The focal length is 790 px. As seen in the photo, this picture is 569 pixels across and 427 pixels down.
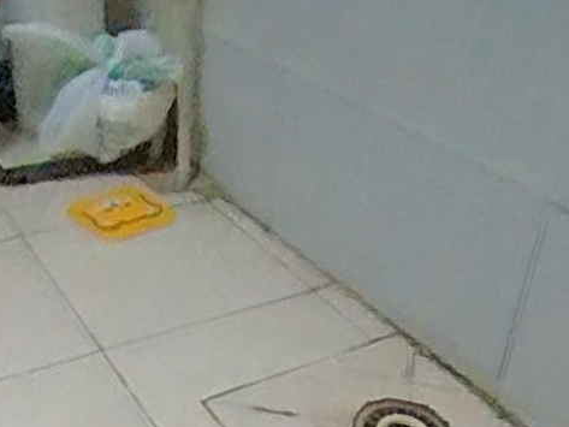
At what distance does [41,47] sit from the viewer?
1.234 m

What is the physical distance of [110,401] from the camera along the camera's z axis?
0.808m

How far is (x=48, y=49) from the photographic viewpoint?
48.56 inches

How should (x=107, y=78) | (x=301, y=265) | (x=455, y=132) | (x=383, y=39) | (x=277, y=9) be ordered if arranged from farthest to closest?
1. (x=107, y=78)
2. (x=301, y=265)
3. (x=277, y=9)
4. (x=455, y=132)
5. (x=383, y=39)

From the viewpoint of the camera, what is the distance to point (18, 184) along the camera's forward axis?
120.2 centimetres

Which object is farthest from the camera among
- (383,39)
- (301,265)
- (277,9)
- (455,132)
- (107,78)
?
(107,78)

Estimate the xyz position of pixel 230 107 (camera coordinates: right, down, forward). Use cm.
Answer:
(-8.5, -16.6, 123.2)

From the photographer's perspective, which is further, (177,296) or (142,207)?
(142,207)

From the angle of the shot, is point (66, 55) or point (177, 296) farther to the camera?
point (66, 55)

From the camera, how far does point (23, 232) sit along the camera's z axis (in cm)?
106.2

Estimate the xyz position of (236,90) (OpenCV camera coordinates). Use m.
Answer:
(-0.073, -0.186, 1.191)

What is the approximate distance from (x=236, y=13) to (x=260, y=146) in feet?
0.701

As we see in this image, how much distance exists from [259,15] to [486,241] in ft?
1.363

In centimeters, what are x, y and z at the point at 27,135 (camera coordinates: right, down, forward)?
(-40.6, -12.3, 123.8)

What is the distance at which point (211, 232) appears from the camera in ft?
3.679

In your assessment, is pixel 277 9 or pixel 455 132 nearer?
pixel 455 132

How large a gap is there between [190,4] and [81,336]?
20.92 inches

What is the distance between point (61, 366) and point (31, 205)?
35.9cm

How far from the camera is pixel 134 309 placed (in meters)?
0.969

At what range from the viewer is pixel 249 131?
4.062 ft

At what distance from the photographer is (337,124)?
1.001m

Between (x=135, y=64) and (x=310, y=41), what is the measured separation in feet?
1.232

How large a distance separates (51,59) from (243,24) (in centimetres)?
34.1
